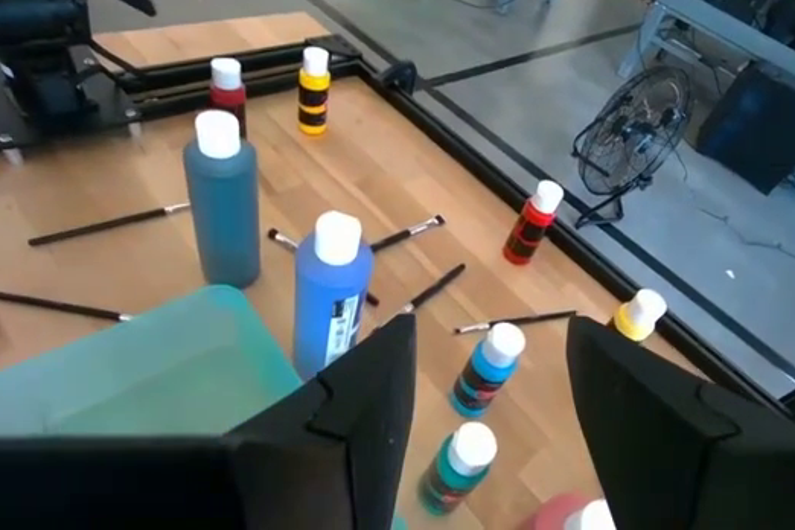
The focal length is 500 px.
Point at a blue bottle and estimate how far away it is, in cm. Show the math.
Pixel: (334, 256)
Endpoints: (296, 295), (363, 297)
Apparent span = sqrt((363 - 296)^2 + (297 - 295)^2) = 67 px
Real span: about 4.4 cm
Depth = focal length * real span / apparent span = 500 * 4.4 / 67 = 32.8 cm
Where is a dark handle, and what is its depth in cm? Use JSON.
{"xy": [134, 218], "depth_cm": 45.6}
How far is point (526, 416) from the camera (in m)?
0.431
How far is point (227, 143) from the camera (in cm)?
33.8
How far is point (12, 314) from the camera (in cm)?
37.5
